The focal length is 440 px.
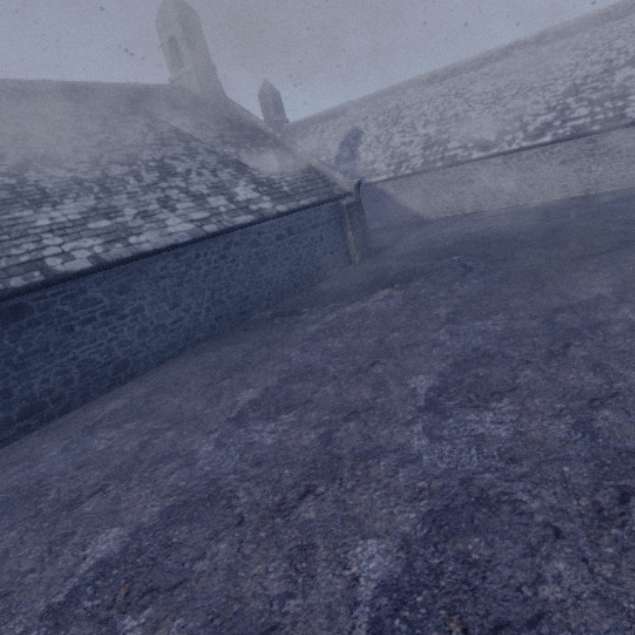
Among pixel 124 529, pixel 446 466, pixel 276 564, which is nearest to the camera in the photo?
pixel 276 564

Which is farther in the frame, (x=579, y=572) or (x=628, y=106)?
(x=628, y=106)

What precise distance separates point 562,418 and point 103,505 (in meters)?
6.14

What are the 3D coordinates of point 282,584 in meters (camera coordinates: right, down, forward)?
(-0.30, 2.44, 4.41)

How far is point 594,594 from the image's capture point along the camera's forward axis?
11.2 ft

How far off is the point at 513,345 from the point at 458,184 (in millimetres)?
18505

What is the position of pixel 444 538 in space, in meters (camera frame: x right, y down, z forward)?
(1.22, 2.05, 4.30)

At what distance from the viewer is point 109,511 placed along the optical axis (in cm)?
635

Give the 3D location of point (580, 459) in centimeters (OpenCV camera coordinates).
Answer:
(283, 150, 466)

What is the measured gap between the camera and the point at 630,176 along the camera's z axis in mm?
18468

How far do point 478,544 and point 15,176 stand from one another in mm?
13051

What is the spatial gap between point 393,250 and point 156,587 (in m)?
15.6

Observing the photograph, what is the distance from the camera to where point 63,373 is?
10225mm

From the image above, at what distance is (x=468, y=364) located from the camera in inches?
287

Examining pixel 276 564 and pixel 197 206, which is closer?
pixel 276 564

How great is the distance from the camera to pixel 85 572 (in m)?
5.39

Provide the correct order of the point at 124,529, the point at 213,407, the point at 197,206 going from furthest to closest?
the point at 197,206 → the point at 213,407 → the point at 124,529

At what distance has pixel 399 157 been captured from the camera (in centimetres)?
2604

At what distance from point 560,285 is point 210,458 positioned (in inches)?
317

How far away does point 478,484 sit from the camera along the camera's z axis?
478cm

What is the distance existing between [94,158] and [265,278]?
6.14 meters

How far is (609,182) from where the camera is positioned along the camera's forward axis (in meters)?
19.1

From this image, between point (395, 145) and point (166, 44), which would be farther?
point (395, 145)
